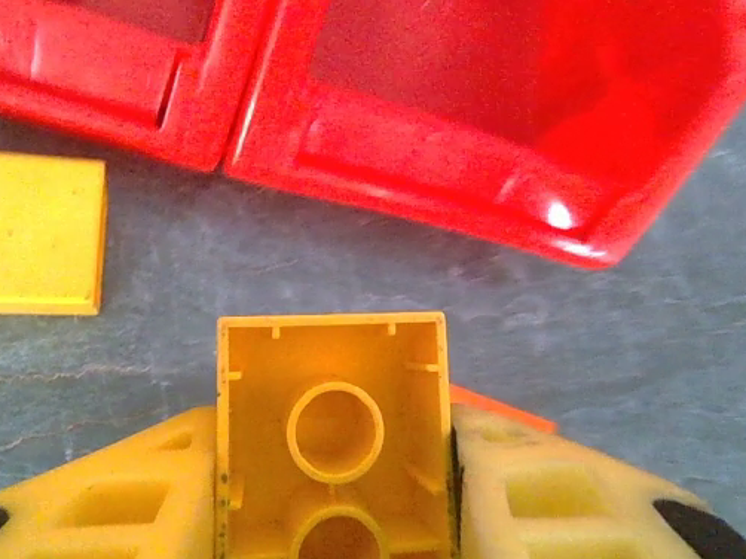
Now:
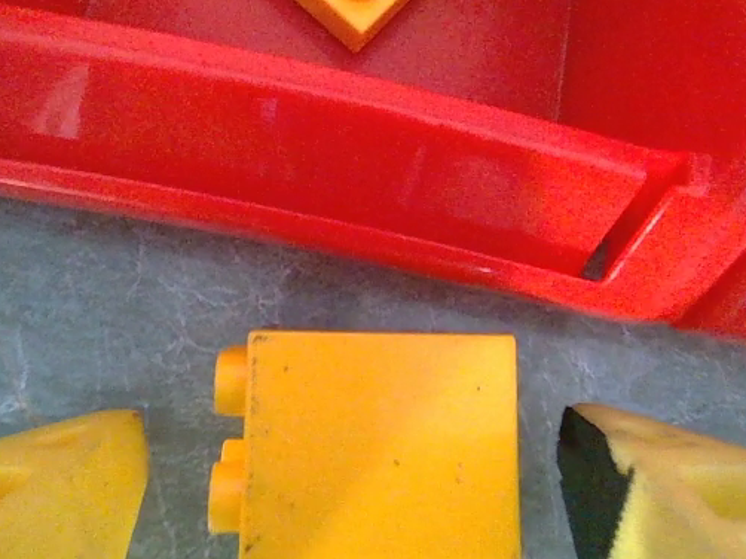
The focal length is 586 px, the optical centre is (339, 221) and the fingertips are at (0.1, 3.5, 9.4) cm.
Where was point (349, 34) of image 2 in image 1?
out of view
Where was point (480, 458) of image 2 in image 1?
[71, 235]
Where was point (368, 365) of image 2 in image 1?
out of view
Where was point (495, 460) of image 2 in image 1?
[82, 236]
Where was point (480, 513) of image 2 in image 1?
[67, 267]
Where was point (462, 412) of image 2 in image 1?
[60, 206]
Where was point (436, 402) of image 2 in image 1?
[41, 199]
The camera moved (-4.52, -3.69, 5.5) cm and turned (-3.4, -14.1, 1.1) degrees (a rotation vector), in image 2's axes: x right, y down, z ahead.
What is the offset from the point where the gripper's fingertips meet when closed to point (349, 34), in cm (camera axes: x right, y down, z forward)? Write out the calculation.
In image 1: out of view, so can't triangulate
Depth by eye ~ 11.4 cm
Right of the camera = (x - centre x) * depth / focal length = (349 - 339) * 11.4 / 586 = 0.2 cm
Down from the camera = (y - centre y) * depth / focal length = (34 - 221) * 11.4 / 586 = -3.6 cm
From the fingertips = (right, down, depth) - fingertips = (0.2, -3.6, 11.4) - (0.1, 3.5, 9.4) = (0.1, -7.1, 2.0) cm
Would the fingertips close on that exact spot? no
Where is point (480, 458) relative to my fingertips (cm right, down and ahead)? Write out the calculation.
In image 1: (71, 235)
Lens distortion: small
With the camera's turn undone = (71, 235) rotated by (3.4, 14.1, -1.1) degrees = (231, 204)
Parallax in y = 204 - 458 = -254 px
Pixels from centre = 204 - 221 = -17 px
Depth = (focal length * move down - pixels from centre * move ahead) / parallax = (586 * (-3.69) - (-17) * 5.5) / (-254) = (-2162.34 - (-93.5)) / (-254) = -2068.84 / (-254) = 8.1 cm
Right of the camera = (x - centre x) * depth / focal length = (480 - 339) * 8.1 / 586 = 1.9 cm
Down from the camera = (y - centre y) * depth / focal length = (458 - 221) * 8.1 / 586 = 3.3 cm
From the fingertips = (right, down, depth) - fingertips = (1.9, 3.3, 8.1) - (0.1, 3.5, 9.4) = (1.8, -0.2, -1.3) cm
Would the fingertips close on that exact spot? yes
